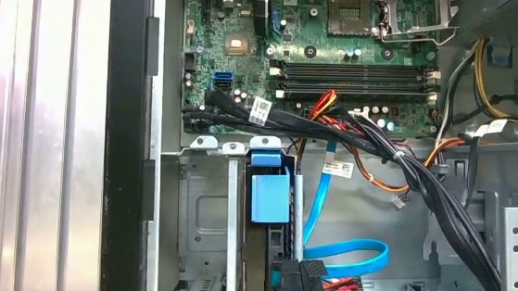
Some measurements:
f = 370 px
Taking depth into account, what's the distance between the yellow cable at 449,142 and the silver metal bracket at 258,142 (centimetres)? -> 20.6 centimetres
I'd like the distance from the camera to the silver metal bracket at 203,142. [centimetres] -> 20.4 centimetres
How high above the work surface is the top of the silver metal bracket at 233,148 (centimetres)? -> 15.9 centimetres
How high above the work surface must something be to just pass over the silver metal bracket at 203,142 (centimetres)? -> 15.9 centimetres
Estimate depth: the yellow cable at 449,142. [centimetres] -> 32.8 centimetres
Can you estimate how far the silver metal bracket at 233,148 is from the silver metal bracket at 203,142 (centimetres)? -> 1.7 centimetres
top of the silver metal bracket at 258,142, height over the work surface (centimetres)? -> 15.9 centimetres
